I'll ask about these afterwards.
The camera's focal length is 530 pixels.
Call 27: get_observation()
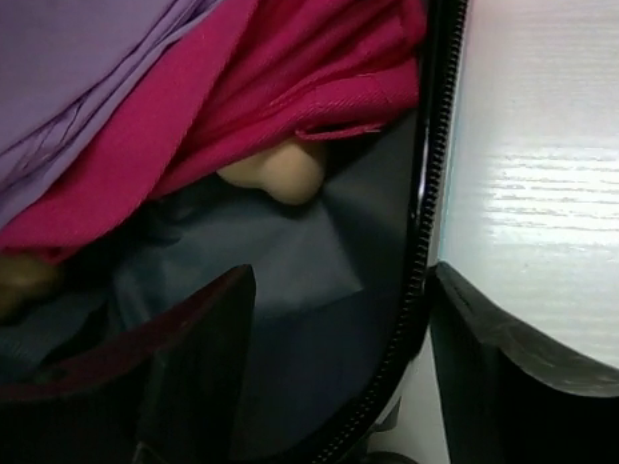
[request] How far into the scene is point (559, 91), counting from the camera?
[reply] Around 227 mm.
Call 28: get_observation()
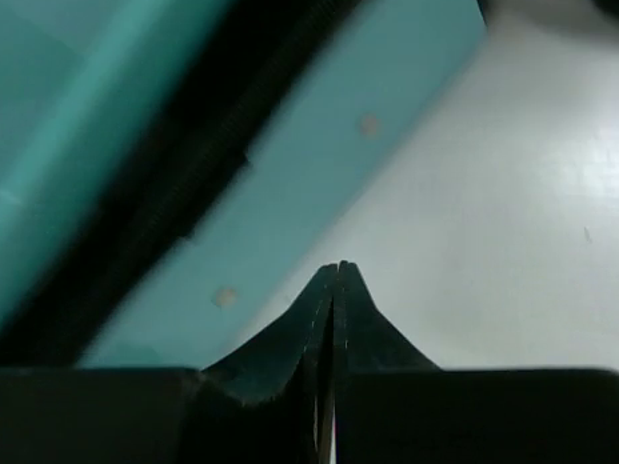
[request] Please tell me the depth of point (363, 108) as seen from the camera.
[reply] Roughly 216 mm.
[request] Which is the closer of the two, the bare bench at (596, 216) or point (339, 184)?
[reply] The bare bench at (596, 216) is closest.
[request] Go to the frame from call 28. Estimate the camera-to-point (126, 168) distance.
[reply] Around 162 mm.
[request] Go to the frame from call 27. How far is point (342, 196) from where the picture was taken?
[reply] Roughly 220 mm.
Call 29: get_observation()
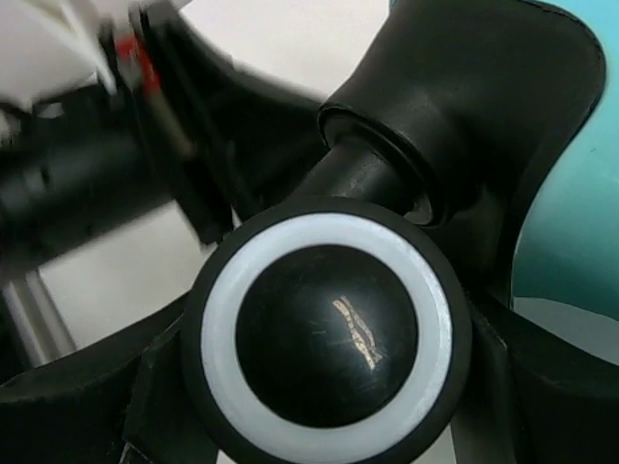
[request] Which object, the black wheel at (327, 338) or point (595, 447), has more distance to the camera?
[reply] The black wheel at (327, 338), it's more distant.
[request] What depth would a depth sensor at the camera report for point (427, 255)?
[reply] The depth is 96 mm.
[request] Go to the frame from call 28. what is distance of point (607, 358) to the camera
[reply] 197 mm, roughly.
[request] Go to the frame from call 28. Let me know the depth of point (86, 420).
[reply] Somewhere near 34 mm.
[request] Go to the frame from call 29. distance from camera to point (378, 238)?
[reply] 97 mm from the camera.
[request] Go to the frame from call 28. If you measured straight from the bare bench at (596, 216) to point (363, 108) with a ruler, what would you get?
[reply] Looks like 106 mm.
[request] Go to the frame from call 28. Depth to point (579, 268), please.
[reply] 207 mm, roughly.
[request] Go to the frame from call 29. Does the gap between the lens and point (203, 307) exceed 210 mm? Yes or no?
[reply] No
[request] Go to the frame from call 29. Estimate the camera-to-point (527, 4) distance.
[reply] Approximately 117 mm.
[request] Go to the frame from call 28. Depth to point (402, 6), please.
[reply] 190 mm.
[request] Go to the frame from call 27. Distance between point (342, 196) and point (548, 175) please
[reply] About 92 mm, straight-line.
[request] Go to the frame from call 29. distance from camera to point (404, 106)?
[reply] Approximately 116 mm.
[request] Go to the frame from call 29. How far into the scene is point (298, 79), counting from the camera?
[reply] It's 465 mm away.
